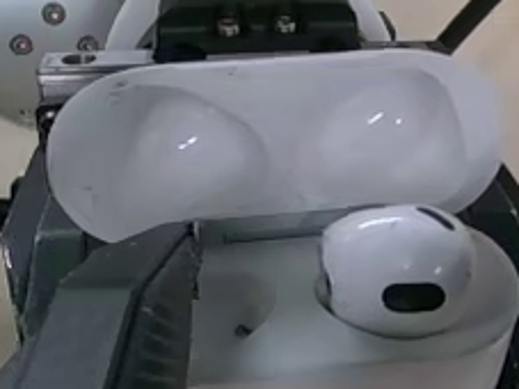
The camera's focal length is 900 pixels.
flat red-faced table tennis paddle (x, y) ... Not visible.
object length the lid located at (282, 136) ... 2 inches.
